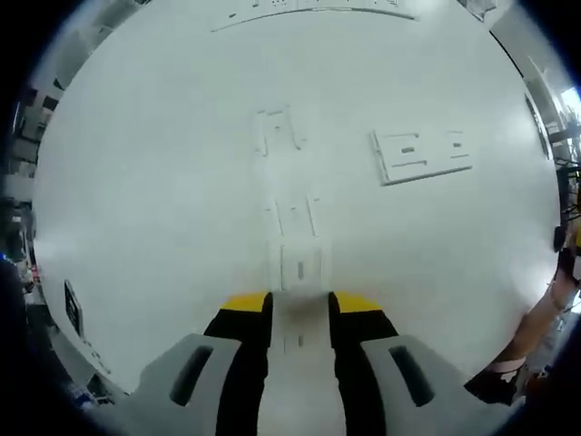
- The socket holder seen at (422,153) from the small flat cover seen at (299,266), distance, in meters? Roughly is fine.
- Roughly 0.13 m
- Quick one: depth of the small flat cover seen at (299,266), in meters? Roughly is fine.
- Roughly 0.13 m
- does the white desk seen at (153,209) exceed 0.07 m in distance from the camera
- Yes
